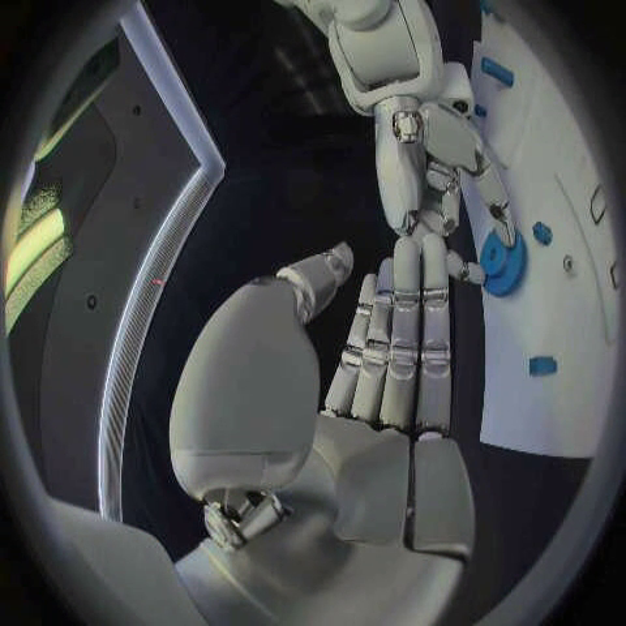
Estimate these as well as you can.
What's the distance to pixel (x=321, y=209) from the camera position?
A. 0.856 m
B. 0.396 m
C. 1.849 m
A

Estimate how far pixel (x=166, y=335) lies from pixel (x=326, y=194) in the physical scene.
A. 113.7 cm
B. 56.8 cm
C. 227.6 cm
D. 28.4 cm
A

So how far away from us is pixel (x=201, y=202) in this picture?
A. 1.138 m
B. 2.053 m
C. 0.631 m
A

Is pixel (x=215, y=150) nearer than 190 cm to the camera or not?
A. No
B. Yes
B

